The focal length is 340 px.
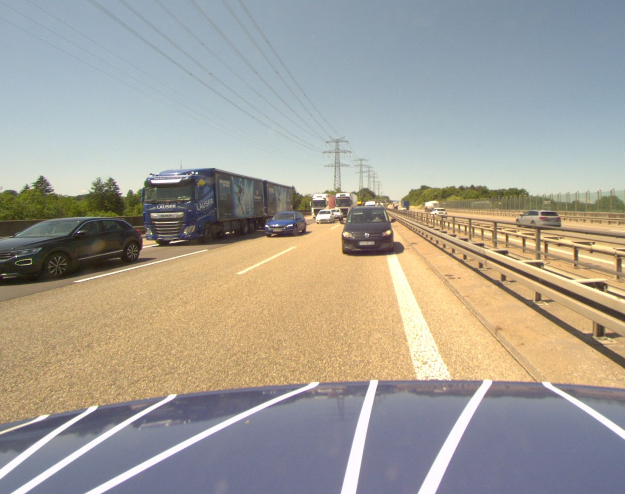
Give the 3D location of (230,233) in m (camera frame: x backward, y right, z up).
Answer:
(-22.78, -4.96, 0.96)

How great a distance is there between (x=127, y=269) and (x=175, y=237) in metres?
5.57

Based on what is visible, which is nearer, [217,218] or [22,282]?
[22,282]

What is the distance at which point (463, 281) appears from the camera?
262 inches

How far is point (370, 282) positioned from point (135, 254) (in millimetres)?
8707

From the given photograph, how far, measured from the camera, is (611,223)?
27706 millimetres

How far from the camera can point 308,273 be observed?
9.20 m

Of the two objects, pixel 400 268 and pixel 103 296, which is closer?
pixel 103 296

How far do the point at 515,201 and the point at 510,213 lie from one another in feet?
7.95

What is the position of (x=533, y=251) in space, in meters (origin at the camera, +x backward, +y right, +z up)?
(-10.83, 7.89, -0.22)

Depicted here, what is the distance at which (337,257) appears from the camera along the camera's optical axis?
1178cm

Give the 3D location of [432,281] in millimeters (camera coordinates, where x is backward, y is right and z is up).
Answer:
(-7206, 2685, -775)

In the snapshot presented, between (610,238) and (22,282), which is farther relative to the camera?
(610,238)

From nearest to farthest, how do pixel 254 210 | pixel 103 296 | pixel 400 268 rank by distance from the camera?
pixel 103 296 → pixel 400 268 → pixel 254 210

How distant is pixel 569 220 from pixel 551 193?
27880 millimetres

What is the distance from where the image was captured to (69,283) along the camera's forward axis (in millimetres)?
9850

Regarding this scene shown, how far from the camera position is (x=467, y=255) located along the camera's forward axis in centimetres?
679

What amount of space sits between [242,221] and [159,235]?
6056 mm

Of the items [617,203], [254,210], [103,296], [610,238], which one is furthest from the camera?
[617,203]

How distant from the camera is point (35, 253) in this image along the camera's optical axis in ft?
31.3

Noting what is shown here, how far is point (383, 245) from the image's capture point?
35.4 ft

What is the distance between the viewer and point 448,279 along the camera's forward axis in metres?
6.94

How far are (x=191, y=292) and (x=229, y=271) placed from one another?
2442 millimetres
